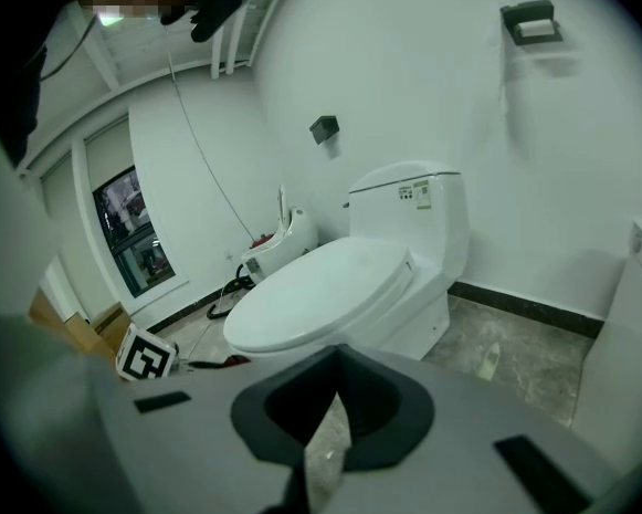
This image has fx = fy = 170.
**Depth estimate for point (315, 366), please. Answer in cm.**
7.6

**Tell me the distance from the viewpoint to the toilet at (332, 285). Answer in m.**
0.330

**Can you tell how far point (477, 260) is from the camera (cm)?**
54.6

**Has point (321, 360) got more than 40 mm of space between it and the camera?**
yep

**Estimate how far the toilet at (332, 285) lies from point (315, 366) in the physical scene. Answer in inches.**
10.1

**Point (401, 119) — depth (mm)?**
575

